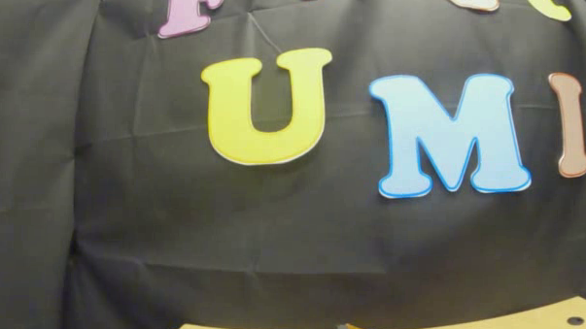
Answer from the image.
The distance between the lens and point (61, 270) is 0.794 m.
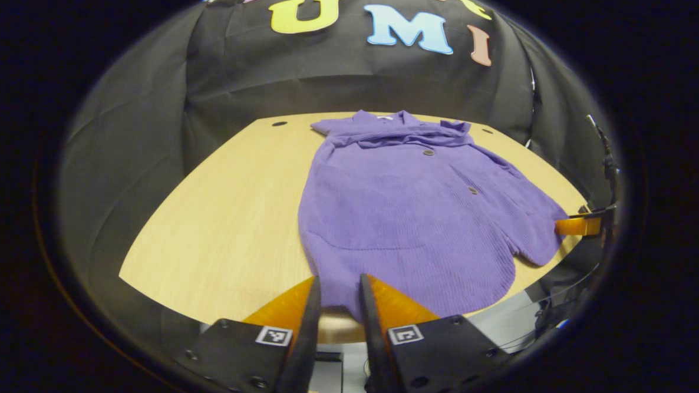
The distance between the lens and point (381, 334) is 0.067 m.
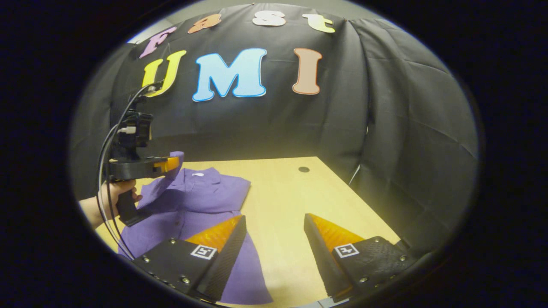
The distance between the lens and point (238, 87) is 0.521 m.
